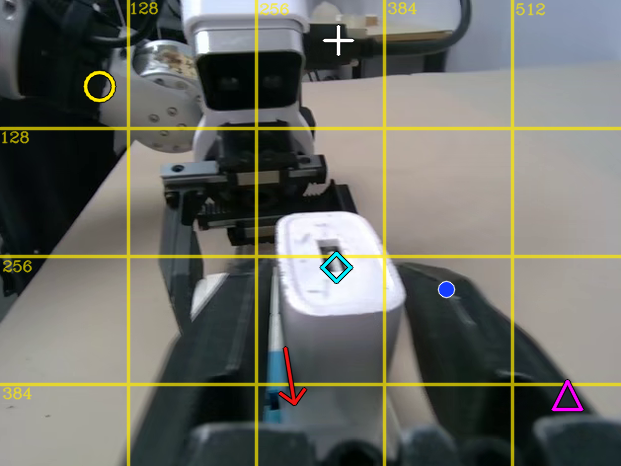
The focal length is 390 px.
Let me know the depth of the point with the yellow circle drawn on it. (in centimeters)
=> The range from the camera to the point with the yellow circle drawn on it is 22.0 cm.
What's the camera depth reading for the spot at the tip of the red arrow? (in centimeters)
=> The spot at the tip of the red arrow sits 8.8 cm from the camera.
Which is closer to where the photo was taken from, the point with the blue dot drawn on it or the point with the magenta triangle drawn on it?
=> Comparing how far the point with the blue dot drawn on it and the point with the magenta triangle drawn on it are from the camera, the nearer is the point with the magenta triangle drawn on it.
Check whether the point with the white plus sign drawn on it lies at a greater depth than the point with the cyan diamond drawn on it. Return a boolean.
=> true
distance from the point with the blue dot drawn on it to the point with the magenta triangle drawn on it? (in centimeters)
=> The vector from the point with the blue dot drawn on it to the point with the magenta triangle drawn on it has a length of 2.7 cm.
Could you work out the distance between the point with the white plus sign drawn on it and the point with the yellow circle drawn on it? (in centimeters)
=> A string stretched from the point with the white plus sign drawn on it to the point with the yellow circle drawn on it would measure 14.3 cm.
